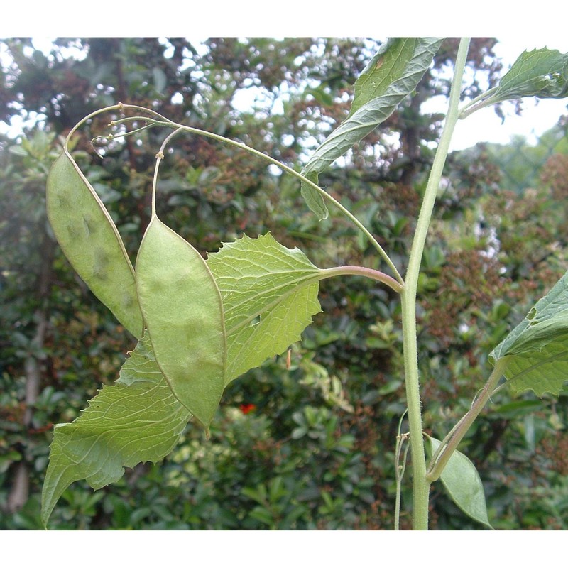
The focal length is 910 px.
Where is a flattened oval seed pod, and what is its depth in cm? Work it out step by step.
Pixel: (183, 319)
Opposite edges: (155, 216), (207, 427)
Size in pixels = √((207 - 155)² + (427 - 216)²) = 217 px
Actual size ≈ 6.3 cm
Distance = focal length · actual size / size in pixels = 910 · 6.3 / 217 = 26.4 cm
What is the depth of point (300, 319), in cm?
34.9
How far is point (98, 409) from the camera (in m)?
0.305
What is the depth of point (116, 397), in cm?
30.5
